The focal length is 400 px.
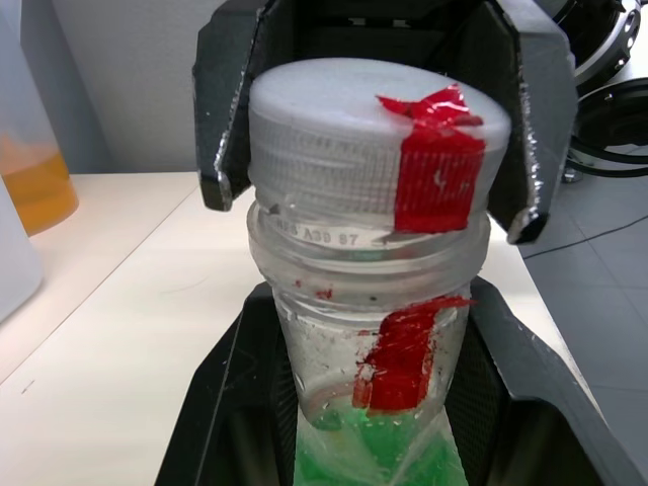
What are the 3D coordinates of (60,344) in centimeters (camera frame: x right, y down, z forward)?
(-20.1, 8.0, 30.0)

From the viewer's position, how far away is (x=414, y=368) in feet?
0.198

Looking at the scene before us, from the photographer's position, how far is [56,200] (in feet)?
1.635

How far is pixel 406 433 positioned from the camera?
7.1 cm

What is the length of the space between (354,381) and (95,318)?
0.326 meters

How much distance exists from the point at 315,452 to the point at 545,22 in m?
0.087

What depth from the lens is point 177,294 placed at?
0.343m

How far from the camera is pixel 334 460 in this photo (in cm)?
7.7

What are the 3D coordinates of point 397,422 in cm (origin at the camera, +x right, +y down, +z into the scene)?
(1.3, 3.2, 6.9)

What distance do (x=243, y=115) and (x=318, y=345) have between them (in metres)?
0.036

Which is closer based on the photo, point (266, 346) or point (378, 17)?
point (266, 346)

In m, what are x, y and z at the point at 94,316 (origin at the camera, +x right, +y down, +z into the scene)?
(-0.189, 0.063, 0.326)

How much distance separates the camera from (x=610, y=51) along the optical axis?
0.205 metres

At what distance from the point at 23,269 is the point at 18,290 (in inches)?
0.71

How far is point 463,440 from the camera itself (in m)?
0.065

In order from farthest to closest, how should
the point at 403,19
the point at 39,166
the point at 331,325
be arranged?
the point at 39,166, the point at 403,19, the point at 331,325

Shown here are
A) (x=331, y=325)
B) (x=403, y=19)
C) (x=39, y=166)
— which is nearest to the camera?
(x=331, y=325)

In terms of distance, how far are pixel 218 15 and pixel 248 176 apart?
0.029m

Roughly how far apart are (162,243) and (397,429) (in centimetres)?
39.8

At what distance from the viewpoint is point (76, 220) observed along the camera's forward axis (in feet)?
1.631

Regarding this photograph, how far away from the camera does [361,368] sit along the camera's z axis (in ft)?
0.199

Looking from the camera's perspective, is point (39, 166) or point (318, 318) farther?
point (39, 166)

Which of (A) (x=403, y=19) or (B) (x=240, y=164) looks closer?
(B) (x=240, y=164)
